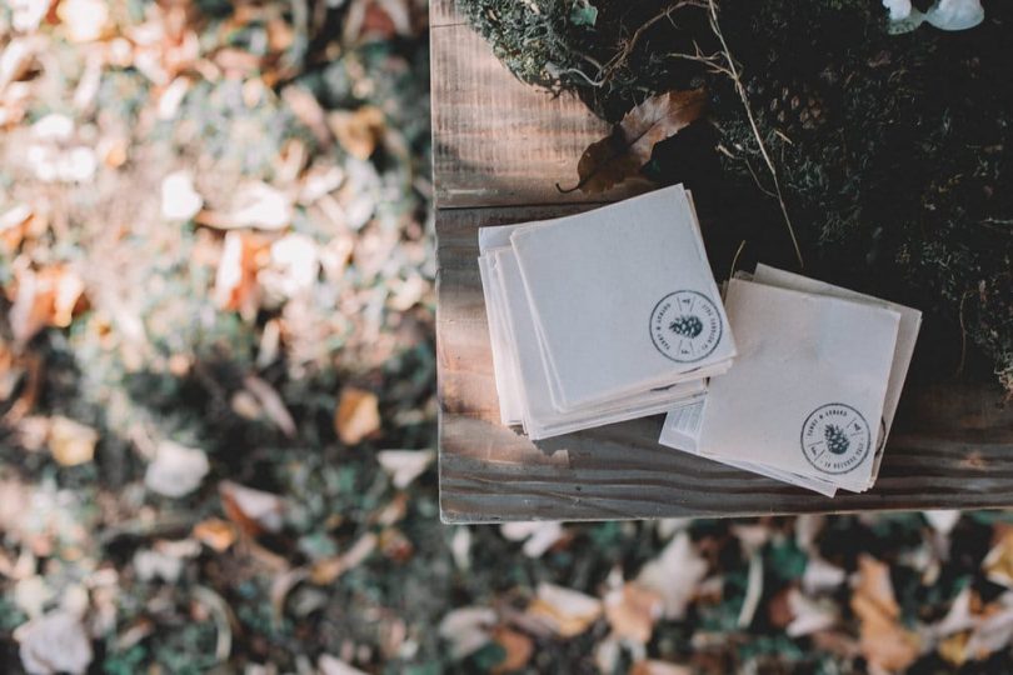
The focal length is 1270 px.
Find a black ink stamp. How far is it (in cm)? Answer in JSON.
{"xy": [685, 326], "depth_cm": 83.8}
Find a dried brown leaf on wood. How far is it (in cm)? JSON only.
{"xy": [638, 138], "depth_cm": 86.2}
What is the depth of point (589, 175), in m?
0.871
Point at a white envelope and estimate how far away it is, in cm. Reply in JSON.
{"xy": [623, 299], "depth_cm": 84.9}
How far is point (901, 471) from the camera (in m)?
0.910
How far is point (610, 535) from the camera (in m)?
1.228
